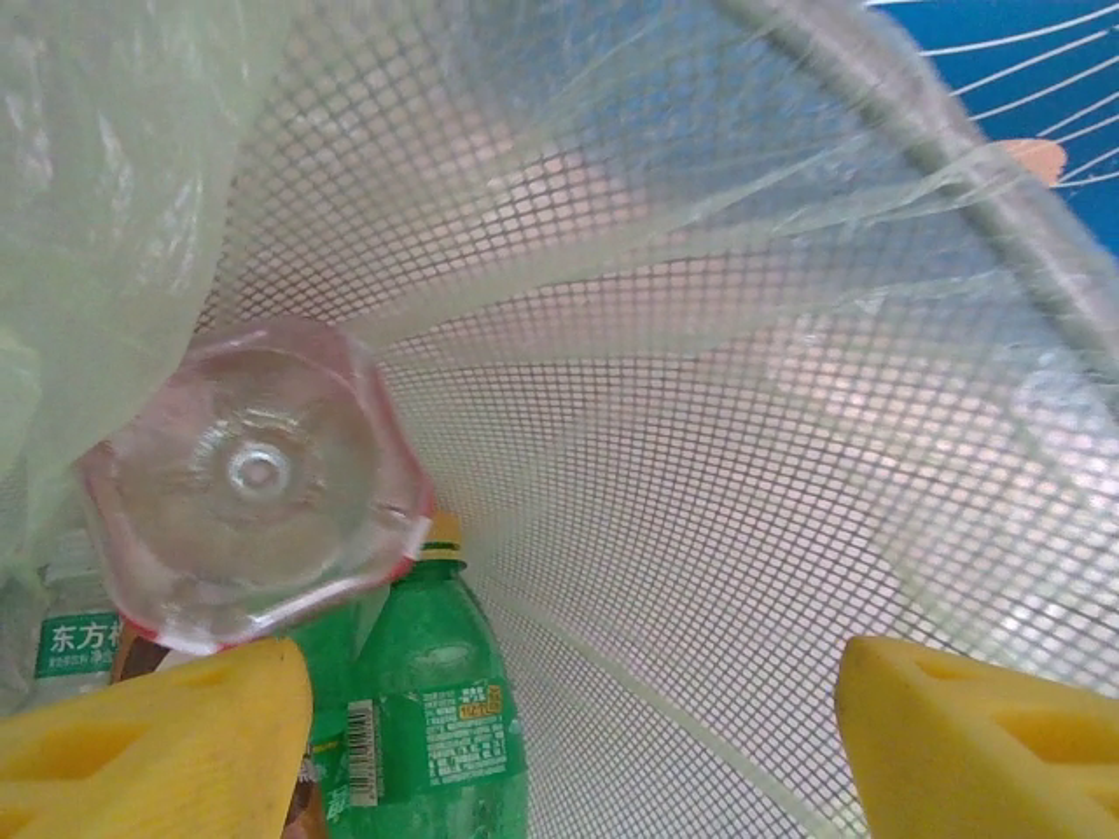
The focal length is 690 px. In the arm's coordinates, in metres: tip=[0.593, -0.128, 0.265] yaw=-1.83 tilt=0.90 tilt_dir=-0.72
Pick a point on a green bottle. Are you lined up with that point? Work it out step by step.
Green bottle: pixel (429, 700)
Where the gripper would land if lowered vertically: (337, 664)
Offset right in the image ≈ 0.027 m
Offset up in the image ≈ -0.011 m
Image right, in the arm's axes = (cos(yaw), sin(yaw)) = (cos(-1.83), sin(-1.83)) = (-0.256, -0.967)
Image up, in the arm's axes = (-sin(yaw), cos(yaw)) = (0.967, -0.256)
Move = offset right × image right + offset up × image up = 0.027 × (-0.256, -0.967) + (-0.011) × (0.967, -0.256) = (-0.018, -0.023) m
New position = tip + move = (0.593, -0.128) + (-0.018, -0.023) = (0.575, -0.151) m
Distance to move = √((-0.018)² + (-0.023)²) = 0.029 m
Lined up (within 0.02 m)? 0.029 ≥ 0.02, so no
